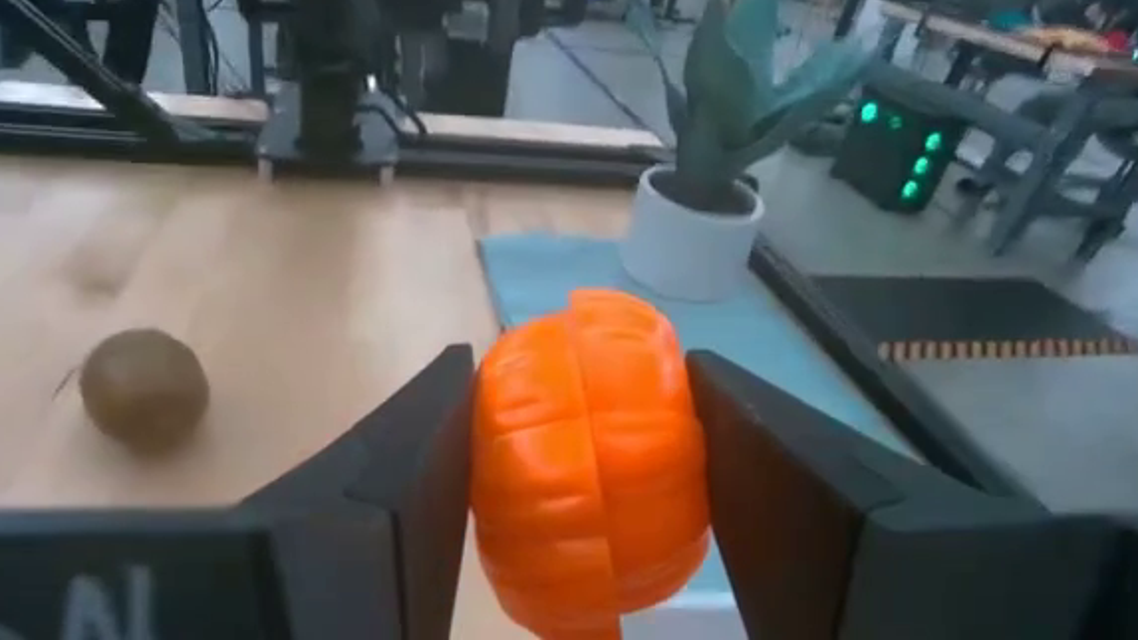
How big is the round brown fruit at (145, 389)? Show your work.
Physical span ~ 5.8 cm
Endpoints: (92, 353), (196, 423)
Span in the image = sqrt((196 - 92)**2 + (423 - 353)**2) = 125 px
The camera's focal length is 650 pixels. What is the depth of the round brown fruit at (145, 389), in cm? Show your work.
Depth = focal length * physical span / span in the image = 650 * 5.8 / 125 = 30.2 cm
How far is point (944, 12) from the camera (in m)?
3.19
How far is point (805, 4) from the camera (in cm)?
399.7
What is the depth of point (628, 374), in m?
0.09
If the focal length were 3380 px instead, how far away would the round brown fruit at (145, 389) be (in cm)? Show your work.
Depth = focal length * physical span / span in the image = 3380 * 5.8 / 125 = 156.8 cm
